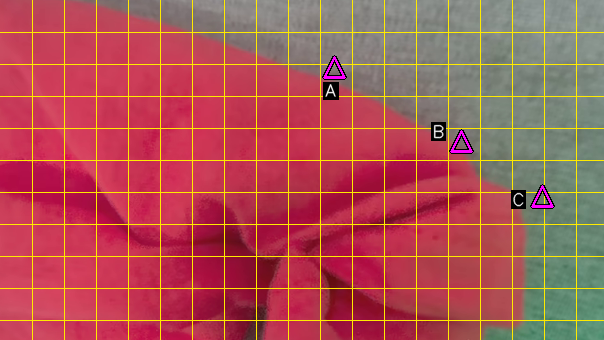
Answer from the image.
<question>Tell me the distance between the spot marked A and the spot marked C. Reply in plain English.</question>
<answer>The real-world distance between the spot marked A and the spot marked C is approximately 44 mm.</answer>
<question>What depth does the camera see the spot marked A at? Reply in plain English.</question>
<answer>In camera coordinates, the spot marked A has a depth of 82 mm.</answer>
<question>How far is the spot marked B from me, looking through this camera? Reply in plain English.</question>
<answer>Measured from the camera, the spot marked B is 76 mm away.</answer>
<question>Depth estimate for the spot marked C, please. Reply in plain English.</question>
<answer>The camera's distance to the spot marked C comes out to 73 mm.</answer>
